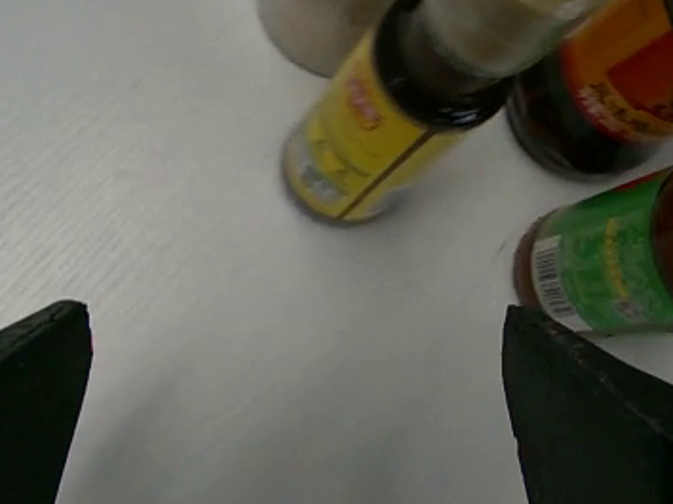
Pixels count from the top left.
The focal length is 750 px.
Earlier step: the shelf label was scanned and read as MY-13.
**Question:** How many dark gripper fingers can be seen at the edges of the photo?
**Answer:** There are two gripper fingers in view.

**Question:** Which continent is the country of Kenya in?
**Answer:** Kenya is in Africa.

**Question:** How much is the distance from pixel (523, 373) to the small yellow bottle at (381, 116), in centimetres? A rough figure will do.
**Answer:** Somewhere around 8 centimeters.

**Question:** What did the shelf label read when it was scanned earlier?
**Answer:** It read MY-13.

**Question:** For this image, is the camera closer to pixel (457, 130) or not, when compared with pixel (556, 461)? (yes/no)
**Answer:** No

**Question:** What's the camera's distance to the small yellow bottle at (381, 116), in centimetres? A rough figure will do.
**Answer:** It's 18 centimeters away.

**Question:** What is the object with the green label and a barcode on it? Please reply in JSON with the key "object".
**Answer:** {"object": "a bottle or jar"}

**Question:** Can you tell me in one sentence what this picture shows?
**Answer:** A close view of a pale surface with several bottles or jars standing towards the top and right, and two dark gripper fingers at the lower edges.

